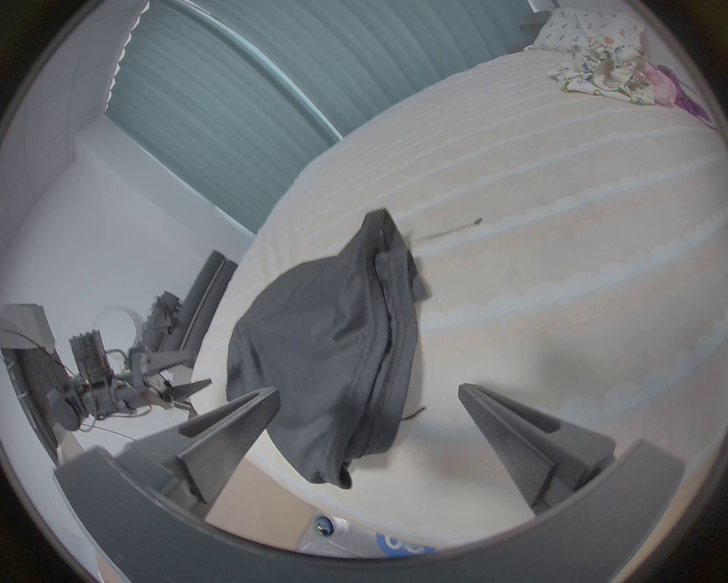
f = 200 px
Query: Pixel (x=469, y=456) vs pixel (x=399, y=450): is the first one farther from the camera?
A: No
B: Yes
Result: A: No
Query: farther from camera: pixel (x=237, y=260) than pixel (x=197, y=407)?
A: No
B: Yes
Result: B: Yes
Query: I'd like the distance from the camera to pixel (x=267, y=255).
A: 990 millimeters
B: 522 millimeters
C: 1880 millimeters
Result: B: 522 millimeters
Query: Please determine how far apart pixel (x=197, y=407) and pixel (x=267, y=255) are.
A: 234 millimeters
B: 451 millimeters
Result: B: 451 millimeters
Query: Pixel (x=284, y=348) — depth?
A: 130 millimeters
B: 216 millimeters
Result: B: 216 millimeters
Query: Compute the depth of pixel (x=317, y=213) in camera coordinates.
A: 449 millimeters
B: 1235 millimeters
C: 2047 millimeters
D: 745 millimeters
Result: A: 449 millimeters
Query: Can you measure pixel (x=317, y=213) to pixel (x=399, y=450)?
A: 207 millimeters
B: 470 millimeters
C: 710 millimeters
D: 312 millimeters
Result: B: 470 millimeters
